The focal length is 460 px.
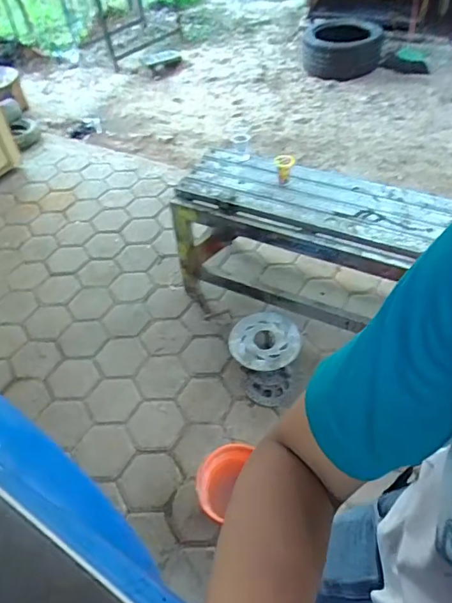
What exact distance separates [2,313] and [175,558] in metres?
1.342

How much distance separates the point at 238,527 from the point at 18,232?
2.543 metres

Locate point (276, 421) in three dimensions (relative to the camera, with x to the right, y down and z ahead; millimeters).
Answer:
(175, 414, 1581)

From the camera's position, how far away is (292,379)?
5.452 ft

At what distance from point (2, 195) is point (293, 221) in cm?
188.2

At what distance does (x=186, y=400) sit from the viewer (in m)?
1.711

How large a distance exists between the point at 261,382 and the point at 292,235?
55.0cm

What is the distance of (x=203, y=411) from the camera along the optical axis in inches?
66.31

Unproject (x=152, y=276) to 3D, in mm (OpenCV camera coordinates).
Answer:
(-348, -120, 2175)

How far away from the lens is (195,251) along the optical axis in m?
1.782

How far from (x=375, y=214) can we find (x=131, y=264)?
1.215 m

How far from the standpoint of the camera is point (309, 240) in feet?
4.939

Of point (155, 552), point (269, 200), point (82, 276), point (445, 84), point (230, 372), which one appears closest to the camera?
point (155, 552)

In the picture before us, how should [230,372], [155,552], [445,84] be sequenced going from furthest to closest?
[445,84] → [230,372] → [155,552]

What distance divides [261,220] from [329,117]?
1.338 metres

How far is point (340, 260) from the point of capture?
151.3 centimetres

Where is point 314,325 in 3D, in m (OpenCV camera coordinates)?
(0.354, 0.096, 1.829)

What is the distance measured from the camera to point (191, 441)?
1601 mm

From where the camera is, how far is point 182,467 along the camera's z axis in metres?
1.549

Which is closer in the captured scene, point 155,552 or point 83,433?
point 155,552

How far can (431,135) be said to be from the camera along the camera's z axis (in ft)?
7.965

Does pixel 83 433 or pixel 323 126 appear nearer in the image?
pixel 83 433

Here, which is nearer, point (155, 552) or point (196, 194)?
point (155, 552)
